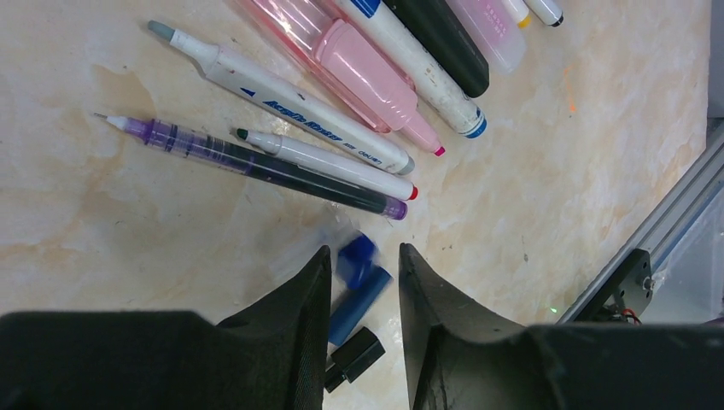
<question>How far would my fingertips travel in a straight line to get to the pink highlighter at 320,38 (cm)? Reply in plain English.</question>
<answer>I estimate 8 centimeters.</answer>
<question>Project the fingertip-to-blue-capped marker at 373,17 vector onto the approach axis: how long is it (cm)? Reply in plain English.</question>
<answer>Something like 6 centimeters.</answer>
<question>Check whether the end effector's approach axis comes within 1.9 centimeters of the white pen at 283,147.</question>
<answer>Nope.</answer>
<question>Is the gripper going to be short of the white pen at 283,147 even after moving 1.1 centimeters in the direction it points?</question>
<answer>Yep.</answer>
